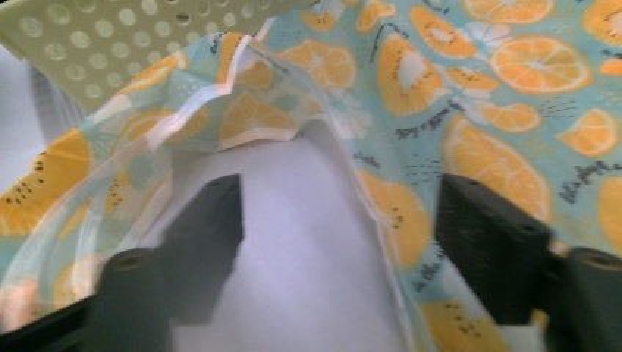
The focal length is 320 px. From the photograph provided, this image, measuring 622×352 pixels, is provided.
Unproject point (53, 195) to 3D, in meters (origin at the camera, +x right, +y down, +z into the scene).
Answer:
(-0.109, 0.009, 0.135)

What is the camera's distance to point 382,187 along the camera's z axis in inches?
5.54

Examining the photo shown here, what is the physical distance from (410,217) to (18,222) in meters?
0.163

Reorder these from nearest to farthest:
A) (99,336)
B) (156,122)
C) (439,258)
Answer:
1. (99,336)
2. (439,258)
3. (156,122)

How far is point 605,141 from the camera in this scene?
0.468 ft

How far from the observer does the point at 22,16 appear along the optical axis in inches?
6.48

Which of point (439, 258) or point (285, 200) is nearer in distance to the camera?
point (439, 258)

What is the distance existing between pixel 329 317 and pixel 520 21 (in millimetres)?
208

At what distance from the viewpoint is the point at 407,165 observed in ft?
0.481

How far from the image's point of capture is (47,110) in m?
0.244

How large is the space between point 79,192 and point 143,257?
0.093 m

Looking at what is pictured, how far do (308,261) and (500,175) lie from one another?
0.086 m

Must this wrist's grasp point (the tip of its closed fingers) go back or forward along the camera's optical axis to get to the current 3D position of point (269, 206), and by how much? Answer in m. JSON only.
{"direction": "forward", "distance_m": 0.044}

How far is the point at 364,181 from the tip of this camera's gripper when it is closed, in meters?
0.033

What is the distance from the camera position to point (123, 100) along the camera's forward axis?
0.480 feet

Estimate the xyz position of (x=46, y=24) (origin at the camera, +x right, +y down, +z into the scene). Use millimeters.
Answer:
(-143, -82, 171)

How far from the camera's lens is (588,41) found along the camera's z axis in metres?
0.177

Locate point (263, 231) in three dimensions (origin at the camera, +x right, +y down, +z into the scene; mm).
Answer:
(-22, 26, 151)

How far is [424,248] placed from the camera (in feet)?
0.371

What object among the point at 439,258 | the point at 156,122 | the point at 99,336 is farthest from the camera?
the point at 156,122

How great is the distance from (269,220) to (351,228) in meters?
0.042

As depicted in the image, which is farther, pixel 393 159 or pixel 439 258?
pixel 393 159

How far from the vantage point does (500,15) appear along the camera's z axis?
202mm

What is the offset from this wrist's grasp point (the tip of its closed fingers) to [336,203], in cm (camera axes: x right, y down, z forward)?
(0.3, 0.6, 3.4)

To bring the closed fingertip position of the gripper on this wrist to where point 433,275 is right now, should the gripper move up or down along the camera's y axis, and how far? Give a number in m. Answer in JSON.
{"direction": "down", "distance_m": 0.026}

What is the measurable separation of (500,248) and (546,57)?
16.2 centimetres
